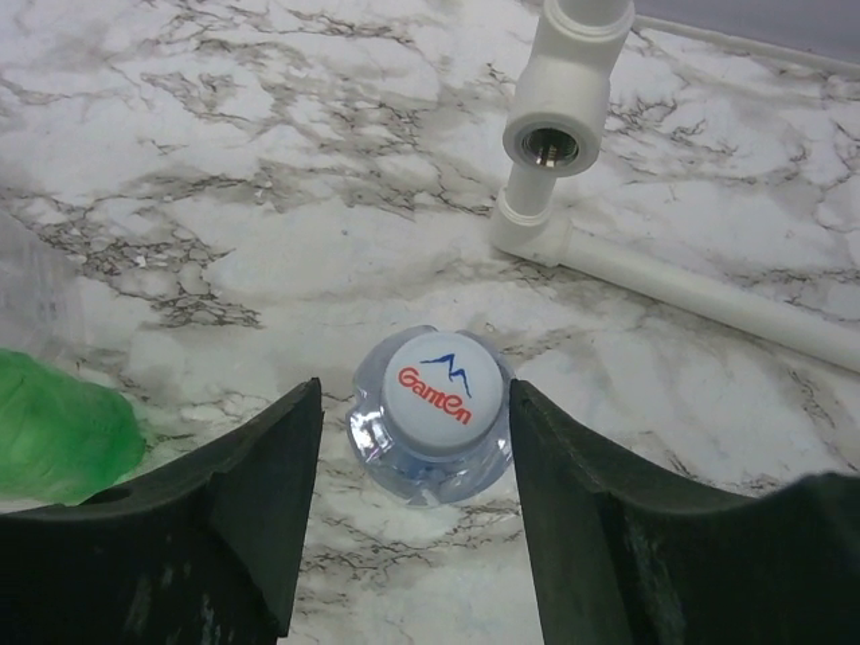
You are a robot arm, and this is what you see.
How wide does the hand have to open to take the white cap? 3.0 cm.
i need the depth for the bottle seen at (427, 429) 13.1 cm.
